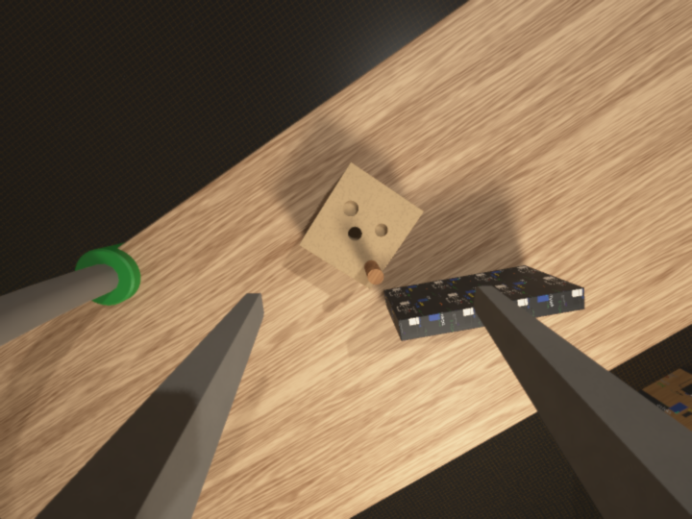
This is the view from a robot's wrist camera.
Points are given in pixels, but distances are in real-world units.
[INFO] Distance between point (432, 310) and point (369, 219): 6 inches
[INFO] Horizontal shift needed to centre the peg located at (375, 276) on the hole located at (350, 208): 3 inches
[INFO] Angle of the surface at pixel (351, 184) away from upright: 90 degrees
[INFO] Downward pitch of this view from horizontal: 79 degrees
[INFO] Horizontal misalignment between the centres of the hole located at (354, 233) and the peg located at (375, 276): 2 inches
